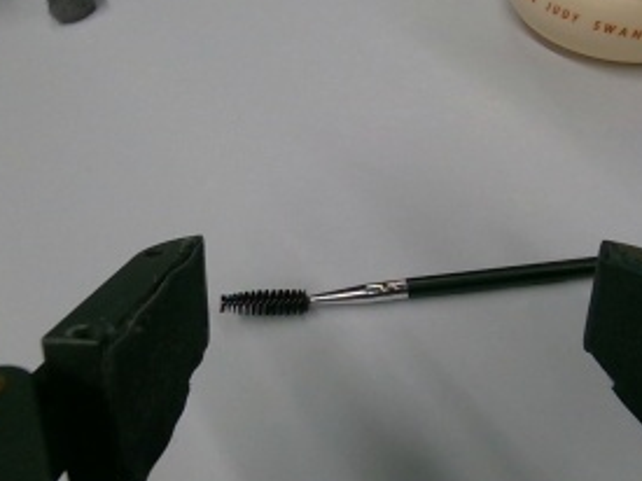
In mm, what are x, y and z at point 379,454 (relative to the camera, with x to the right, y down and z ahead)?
(15, 54, 130)

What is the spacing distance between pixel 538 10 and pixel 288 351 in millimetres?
164

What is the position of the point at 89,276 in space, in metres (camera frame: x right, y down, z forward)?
(-0.078, 0.012, 0.177)

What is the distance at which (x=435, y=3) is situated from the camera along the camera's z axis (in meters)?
0.236

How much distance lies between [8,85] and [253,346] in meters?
0.195

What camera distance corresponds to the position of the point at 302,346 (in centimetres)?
15.0

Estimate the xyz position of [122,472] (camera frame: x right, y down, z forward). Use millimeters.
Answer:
(-25, 30, 67)

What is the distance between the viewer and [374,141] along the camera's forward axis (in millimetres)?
192

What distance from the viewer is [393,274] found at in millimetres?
159

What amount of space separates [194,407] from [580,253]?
0.123 metres

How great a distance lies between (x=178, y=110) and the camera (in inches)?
8.64

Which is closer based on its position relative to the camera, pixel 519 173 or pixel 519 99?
pixel 519 173

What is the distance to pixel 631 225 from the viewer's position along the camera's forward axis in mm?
155

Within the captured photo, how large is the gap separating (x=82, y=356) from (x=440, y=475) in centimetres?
9.6

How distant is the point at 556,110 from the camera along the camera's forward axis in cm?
18.7

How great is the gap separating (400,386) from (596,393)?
2.01 inches

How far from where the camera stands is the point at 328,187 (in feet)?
0.598

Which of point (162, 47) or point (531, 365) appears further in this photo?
point (162, 47)

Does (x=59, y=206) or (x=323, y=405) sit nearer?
(x=323, y=405)

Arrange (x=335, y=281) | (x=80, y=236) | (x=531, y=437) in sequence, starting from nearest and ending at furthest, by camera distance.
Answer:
(x=531, y=437) → (x=335, y=281) → (x=80, y=236)

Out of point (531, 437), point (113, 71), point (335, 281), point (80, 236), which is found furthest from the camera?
point (113, 71)

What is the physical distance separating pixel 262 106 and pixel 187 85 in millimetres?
41

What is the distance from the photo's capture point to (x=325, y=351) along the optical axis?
14.8cm
